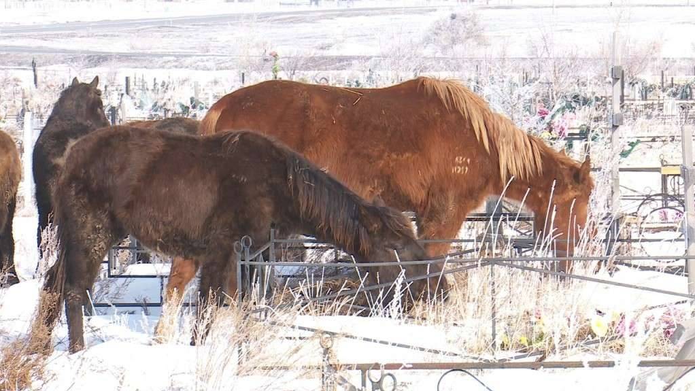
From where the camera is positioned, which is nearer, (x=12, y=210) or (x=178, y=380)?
(x=178, y=380)

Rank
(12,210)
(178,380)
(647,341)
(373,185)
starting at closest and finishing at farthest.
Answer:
(178,380)
(647,341)
(373,185)
(12,210)

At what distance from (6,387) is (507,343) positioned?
3.92 metres

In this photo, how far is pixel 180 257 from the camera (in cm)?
1280

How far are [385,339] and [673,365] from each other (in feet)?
11.0

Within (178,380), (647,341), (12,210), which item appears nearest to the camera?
(178,380)

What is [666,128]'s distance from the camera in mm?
44438

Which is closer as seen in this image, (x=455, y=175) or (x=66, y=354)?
(x=66, y=354)

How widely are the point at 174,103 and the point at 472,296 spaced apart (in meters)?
42.0

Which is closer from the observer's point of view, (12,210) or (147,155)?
(147,155)

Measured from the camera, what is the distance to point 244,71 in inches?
3130

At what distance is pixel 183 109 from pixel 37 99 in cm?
2665

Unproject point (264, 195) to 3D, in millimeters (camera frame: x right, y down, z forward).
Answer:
(-564, 0, 12008)

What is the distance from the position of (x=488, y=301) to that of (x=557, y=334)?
1.43m

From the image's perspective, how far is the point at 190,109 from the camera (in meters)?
46.3

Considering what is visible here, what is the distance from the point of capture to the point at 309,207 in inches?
472

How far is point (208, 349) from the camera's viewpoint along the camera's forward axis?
9.44 m

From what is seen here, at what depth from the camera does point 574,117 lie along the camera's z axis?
37.3m

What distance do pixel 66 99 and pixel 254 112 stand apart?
149 inches

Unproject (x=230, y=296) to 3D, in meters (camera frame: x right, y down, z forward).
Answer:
(-0.80, 0.69, 12.09)

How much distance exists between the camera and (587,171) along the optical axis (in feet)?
52.4

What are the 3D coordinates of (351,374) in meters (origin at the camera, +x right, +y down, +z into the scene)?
(0.02, 1.00, 9.88)

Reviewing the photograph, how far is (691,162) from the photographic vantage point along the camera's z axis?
51.0ft
